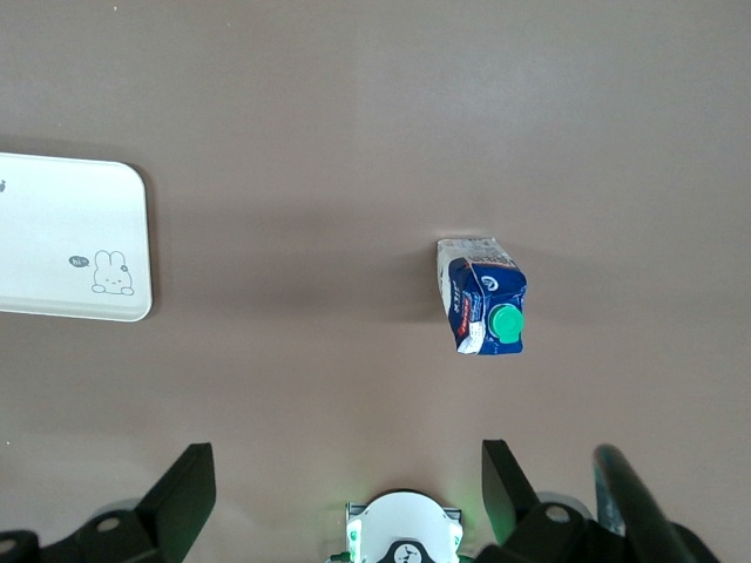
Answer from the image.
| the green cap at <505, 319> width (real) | 3 cm. |
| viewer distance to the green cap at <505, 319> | 42 cm. |
